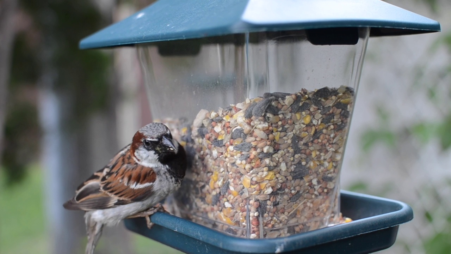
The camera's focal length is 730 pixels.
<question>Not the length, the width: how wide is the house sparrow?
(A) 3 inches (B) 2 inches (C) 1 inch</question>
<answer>B</answer>
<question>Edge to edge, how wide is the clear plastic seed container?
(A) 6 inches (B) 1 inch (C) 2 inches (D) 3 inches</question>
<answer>A</answer>
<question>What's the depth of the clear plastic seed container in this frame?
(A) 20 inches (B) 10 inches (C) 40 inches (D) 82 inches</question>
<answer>A</answer>
